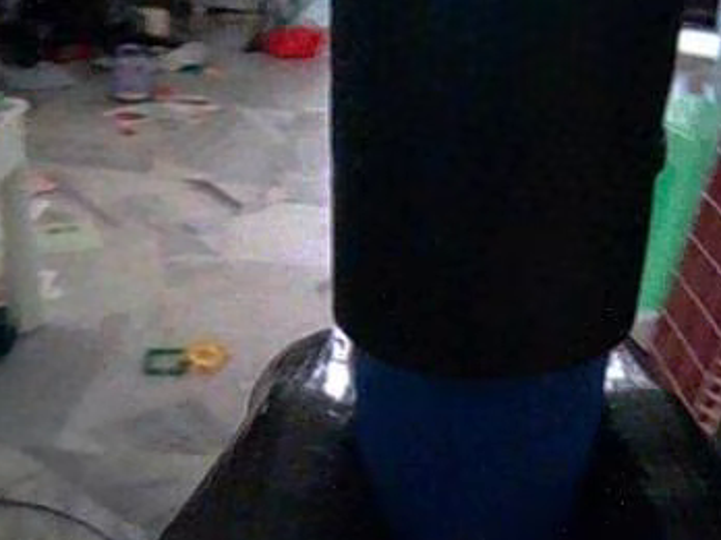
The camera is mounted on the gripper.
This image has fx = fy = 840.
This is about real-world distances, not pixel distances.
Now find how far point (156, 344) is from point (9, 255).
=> 269 mm
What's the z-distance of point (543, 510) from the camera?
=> 67 mm
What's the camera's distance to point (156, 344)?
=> 1409 mm
